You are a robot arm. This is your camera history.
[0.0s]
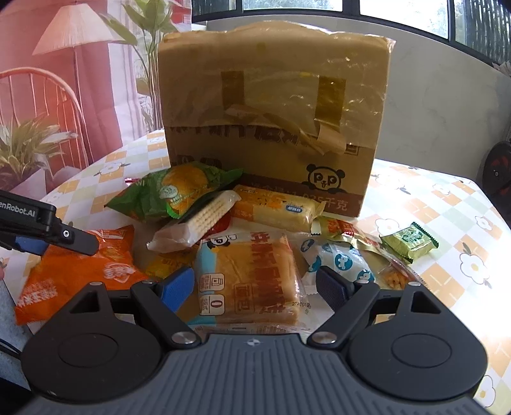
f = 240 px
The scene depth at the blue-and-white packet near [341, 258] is 19 centimetres.
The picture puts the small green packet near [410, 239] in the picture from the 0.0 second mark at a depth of 23 centimetres.
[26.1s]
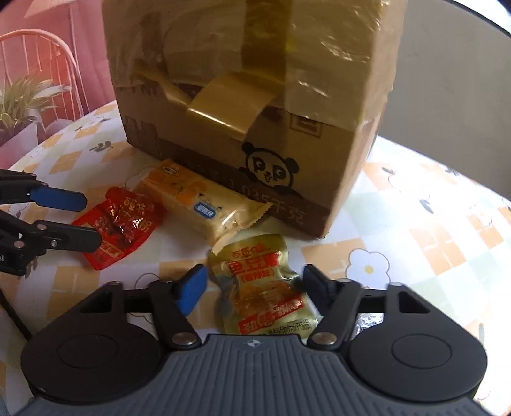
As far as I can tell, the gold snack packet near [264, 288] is 13 centimetres from the camera.
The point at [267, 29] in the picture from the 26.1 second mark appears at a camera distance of 10 centimetres.
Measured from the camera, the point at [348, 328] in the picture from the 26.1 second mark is 6 centimetres away.
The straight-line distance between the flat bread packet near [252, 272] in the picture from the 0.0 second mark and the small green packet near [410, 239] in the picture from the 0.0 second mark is 18 centimetres.
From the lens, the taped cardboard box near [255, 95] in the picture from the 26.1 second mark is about 10 centimetres away.
